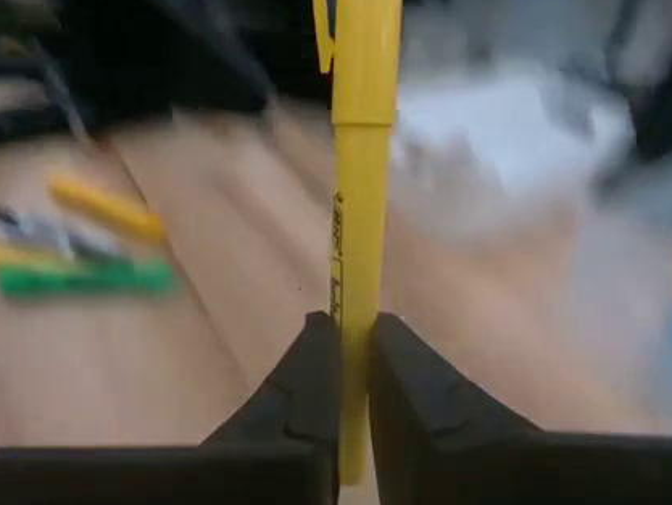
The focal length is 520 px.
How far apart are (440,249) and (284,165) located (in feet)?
0.584

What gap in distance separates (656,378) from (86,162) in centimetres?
49.5

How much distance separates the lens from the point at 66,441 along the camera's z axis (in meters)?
0.271

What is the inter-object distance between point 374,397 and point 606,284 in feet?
1.236

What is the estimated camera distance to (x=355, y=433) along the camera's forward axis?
9.8 cm

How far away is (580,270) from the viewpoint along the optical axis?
41.9cm

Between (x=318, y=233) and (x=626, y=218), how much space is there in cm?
27.3

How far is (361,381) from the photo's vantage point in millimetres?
94

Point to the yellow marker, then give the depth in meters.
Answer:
(360, 165), 0.093 meters

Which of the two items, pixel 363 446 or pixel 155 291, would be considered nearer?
pixel 363 446

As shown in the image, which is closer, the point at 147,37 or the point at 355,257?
the point at 355,257

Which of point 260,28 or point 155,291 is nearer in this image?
point 260,28

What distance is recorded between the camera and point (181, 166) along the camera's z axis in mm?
494

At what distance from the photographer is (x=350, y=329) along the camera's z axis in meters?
0.097

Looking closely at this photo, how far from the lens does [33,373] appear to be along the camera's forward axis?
0.301 m

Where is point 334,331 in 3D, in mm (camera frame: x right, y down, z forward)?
(0, 14, 95)

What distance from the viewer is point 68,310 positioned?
13.47 inches

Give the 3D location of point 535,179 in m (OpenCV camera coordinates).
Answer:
(0.189, -0.069, 0.513)
